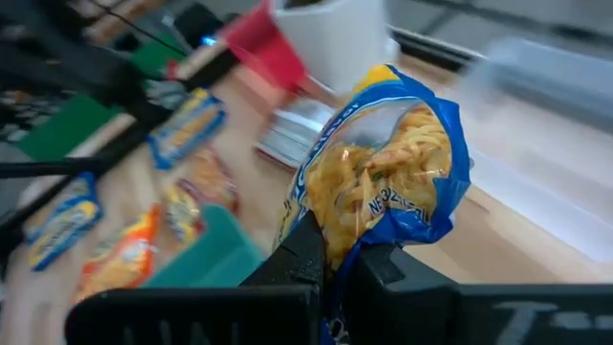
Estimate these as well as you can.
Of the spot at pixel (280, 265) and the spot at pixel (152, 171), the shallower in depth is the spot at pixel (280, 265).
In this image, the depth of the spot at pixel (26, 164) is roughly 21.8 in.
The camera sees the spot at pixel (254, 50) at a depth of 24.1 in.
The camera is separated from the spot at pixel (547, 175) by 10.8 in.
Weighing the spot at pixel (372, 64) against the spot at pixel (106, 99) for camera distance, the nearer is the spot at pixel (372, 64).
